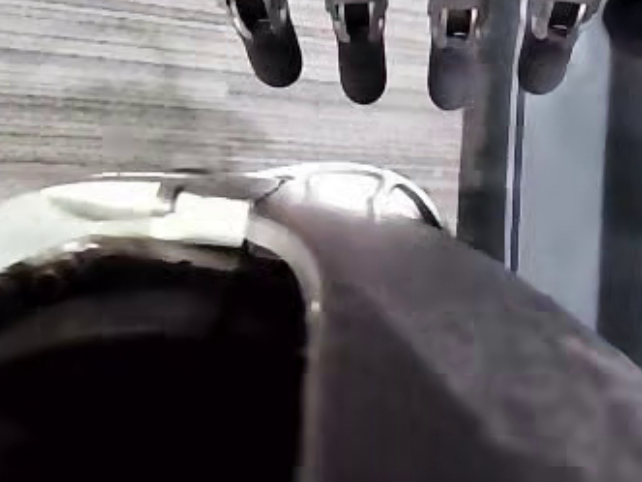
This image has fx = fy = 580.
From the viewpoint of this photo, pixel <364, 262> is 11.2 cm away.
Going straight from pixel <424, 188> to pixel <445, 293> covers 57.5 cm.
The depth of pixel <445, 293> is 10.0 cm.
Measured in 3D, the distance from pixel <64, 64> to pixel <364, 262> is 54.7 cm.
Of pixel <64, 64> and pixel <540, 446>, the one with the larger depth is pixel <64, 64>.
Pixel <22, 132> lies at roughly 57.9 cm from the camera.
